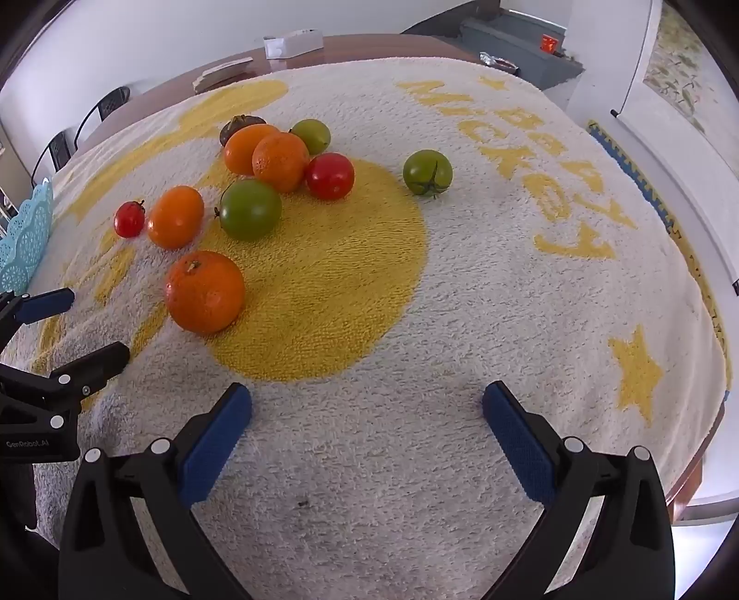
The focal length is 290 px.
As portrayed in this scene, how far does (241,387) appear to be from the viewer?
0.10 metres

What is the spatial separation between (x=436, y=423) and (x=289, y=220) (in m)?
0.13

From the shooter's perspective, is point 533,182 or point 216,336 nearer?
point 216,336

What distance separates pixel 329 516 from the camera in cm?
8.7

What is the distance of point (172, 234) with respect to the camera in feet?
0.43

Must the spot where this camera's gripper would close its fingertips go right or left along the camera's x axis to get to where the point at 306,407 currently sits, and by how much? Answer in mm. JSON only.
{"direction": "left", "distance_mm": 25}

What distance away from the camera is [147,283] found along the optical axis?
5.33 inches

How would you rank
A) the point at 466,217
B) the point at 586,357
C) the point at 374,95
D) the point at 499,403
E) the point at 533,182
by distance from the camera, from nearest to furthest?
the point at 499,403
the point at 586,357
the point at 466,217
the point at 533,182
the point at 374,95

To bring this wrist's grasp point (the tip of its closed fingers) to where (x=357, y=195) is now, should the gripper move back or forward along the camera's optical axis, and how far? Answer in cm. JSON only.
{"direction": "forward", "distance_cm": 3.4}

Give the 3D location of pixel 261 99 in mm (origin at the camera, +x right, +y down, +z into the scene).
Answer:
(-123, -240, 252)

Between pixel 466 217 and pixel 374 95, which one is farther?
pixel 374 95

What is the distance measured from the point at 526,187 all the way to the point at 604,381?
0.14 m

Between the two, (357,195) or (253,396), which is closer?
(253,396)

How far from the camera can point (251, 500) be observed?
8.9 cm

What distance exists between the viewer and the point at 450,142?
0.20 m

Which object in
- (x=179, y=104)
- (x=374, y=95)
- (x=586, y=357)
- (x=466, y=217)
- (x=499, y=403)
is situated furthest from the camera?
(x=179, y=104)

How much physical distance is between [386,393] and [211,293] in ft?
0.27

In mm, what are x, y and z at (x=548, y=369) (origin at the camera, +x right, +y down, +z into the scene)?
(87, 31, 113)

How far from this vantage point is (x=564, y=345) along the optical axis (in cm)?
11.8

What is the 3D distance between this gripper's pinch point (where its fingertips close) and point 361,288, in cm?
4.5

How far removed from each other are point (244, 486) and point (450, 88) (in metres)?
0.41

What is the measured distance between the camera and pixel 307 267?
13.9cm

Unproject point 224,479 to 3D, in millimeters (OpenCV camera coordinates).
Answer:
(-60, 73, 92)

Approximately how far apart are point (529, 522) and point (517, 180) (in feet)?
0.70

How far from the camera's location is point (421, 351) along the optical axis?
119 mm

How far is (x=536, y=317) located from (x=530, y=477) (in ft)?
0.28

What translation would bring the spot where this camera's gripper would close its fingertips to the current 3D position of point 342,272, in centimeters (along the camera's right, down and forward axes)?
(-1.3, -5.2, 0.8)
